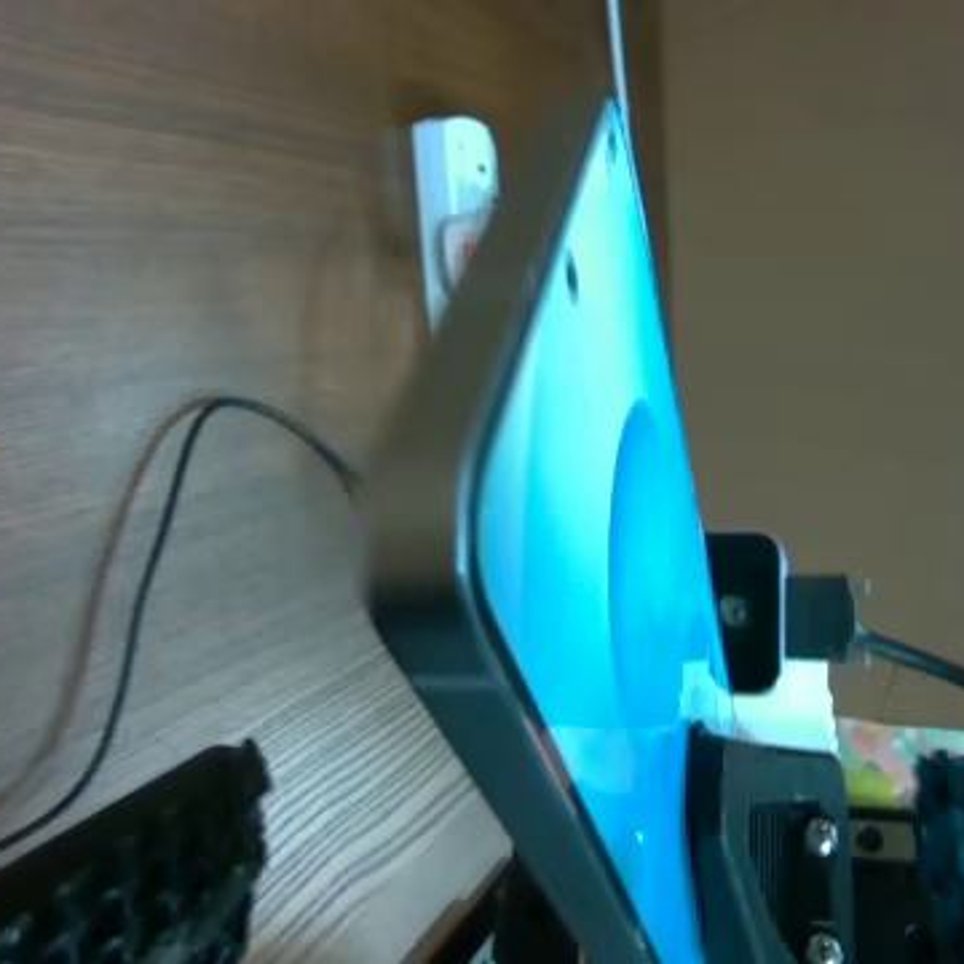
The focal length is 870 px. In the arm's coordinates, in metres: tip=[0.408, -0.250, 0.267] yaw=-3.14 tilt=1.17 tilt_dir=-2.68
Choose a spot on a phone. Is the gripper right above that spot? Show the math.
Phone: at (536, 539)
Going straight down, the gripper lands: left of the image
Offset right in the image ≈ -0.026 m, ignoring height (the point only appears right of the landing spot because of the viewpoint)
Offset up in the image ≈ 0.030 m
Image right, in the arm's axes = (cos(yaw), sin(yaw)) = (cos(-3.14), sin(-3.14)) = (-1.000, -0.002)
Image up, in the arm's axes = (-sin(yaw), cos(yaw)) = (0.002, -1.000)
Move = offset right · image right + offset up · image up = -0.026 · (-1.000, -0.002) + 0.030 · (0.002, -1.000) = (0.026, -0.030) m
Target = tip + move = (0.408, -0.250) + (0.026, -0.030) = (0.434, -0.280) m
Distance to move = √(0.026² + (-0.030)²) = 0.040 m
Lined up (within 0.02 m)? 0.040 ≥ 0.02, so no
